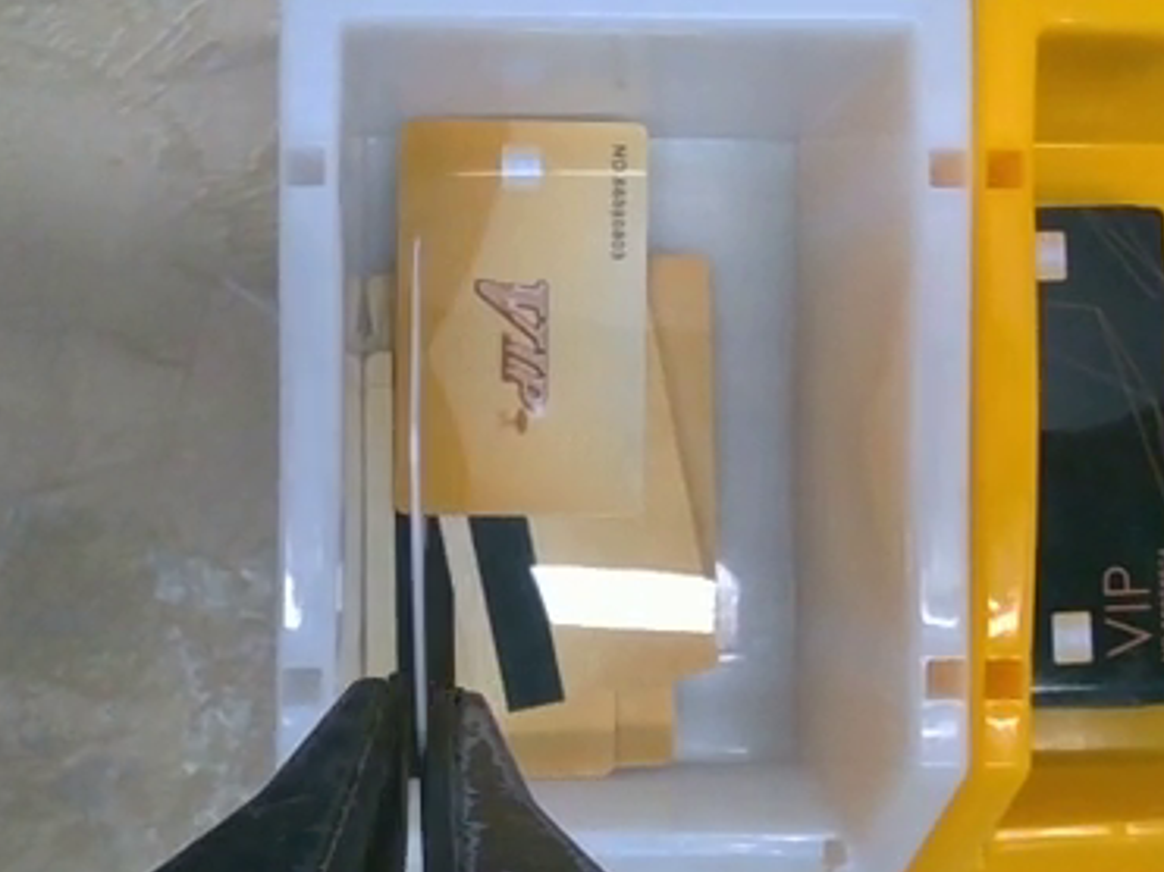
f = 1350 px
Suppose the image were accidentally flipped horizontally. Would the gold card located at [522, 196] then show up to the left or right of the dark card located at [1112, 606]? right
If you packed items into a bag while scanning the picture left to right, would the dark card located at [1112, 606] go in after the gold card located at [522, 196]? yes
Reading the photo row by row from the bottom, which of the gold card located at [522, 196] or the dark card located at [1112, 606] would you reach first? the dark card
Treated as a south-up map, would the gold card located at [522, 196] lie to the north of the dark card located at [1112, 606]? no
